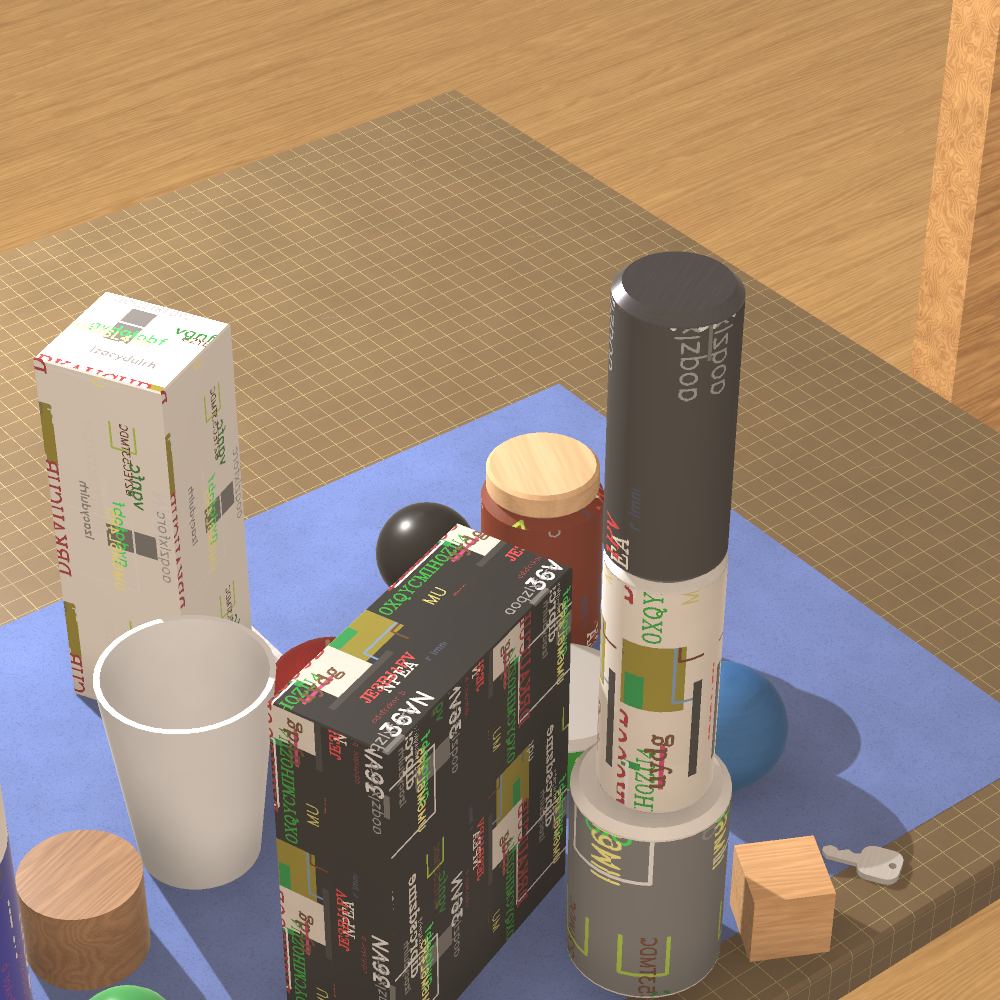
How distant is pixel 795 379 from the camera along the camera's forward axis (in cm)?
165.4

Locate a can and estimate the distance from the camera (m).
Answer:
(659, 687), 1.131 m

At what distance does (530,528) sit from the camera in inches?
53.94

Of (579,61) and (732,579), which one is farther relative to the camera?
(579,61)

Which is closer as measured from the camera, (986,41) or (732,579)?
(732,579)

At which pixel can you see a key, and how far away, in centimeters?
(869, 862), 130.7 centimeters

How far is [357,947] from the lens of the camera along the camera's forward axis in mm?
1172

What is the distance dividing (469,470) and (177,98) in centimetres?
236.9

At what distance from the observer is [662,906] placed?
1.198 m

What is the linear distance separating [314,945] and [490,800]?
103mm

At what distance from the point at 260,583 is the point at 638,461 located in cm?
47.2

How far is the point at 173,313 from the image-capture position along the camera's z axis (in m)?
1.314

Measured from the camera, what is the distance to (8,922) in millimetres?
1111

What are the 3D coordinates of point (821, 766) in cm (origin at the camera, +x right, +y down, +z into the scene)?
(16.7, 13.8, 136.8)

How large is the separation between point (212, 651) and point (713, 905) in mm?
275

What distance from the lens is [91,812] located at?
133.9 centimetres

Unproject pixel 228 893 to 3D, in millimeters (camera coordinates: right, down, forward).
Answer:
(-133, 193, 1293)

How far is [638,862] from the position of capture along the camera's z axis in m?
1.182

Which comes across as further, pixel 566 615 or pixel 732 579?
pixel 732 579
